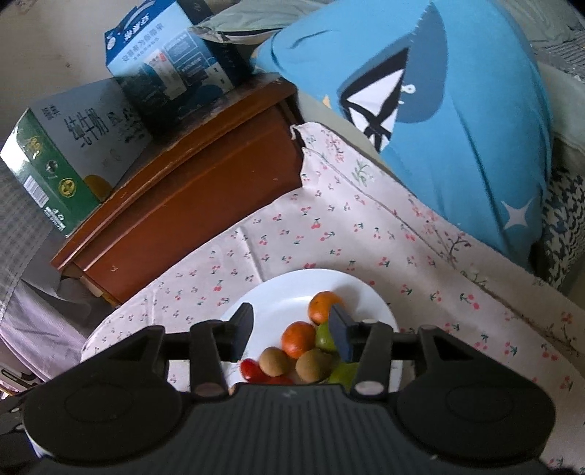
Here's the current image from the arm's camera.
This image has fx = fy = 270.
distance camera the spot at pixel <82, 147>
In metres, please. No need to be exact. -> Its depth is about 0.31 metres.
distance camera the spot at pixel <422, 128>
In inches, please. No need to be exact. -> Its depth is about 5 inches.
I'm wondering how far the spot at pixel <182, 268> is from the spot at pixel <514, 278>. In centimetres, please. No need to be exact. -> About 43 centimetres, straight-line.
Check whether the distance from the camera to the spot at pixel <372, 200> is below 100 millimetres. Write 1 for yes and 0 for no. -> 0
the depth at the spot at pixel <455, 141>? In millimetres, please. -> Close to 111 millimetres.
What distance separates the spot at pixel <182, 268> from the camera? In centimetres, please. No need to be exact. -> 42 centimetres.
